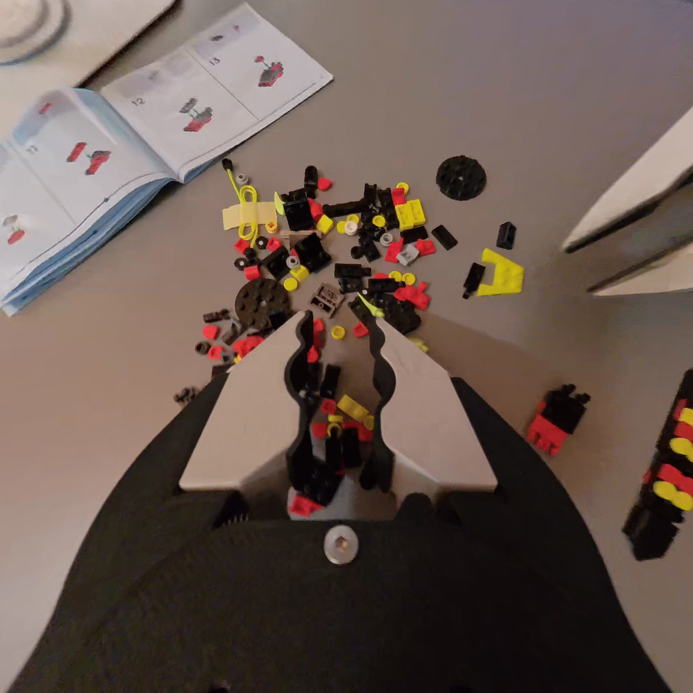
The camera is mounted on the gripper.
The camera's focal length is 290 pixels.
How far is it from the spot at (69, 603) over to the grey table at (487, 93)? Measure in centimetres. 31.3
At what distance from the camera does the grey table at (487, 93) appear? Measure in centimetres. 21.0
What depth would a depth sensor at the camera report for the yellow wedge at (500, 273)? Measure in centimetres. 17.5
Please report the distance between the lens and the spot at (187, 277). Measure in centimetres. 18.0
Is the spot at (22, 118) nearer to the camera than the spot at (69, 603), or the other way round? spot at (69, 603)
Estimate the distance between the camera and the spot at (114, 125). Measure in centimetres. 19.3
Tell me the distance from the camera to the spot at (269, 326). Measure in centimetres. 16.9
